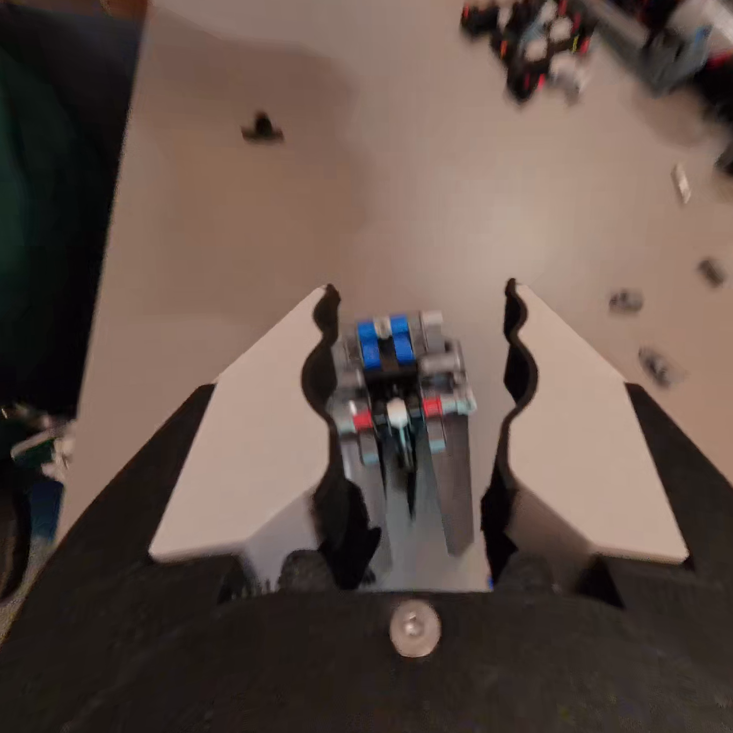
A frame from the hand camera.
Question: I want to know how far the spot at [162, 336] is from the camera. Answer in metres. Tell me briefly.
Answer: Roughly 0.245 m from the viewpoint.

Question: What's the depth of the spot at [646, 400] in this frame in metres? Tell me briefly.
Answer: 0.082 m.

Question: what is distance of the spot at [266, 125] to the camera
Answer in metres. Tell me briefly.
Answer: Maybe 0.257 m.

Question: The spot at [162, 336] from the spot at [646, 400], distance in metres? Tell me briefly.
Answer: About 0.231 m, straight-line.

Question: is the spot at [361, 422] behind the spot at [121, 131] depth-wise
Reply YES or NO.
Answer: NO.

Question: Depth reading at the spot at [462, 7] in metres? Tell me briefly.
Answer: Somewhere near 0.266 m.

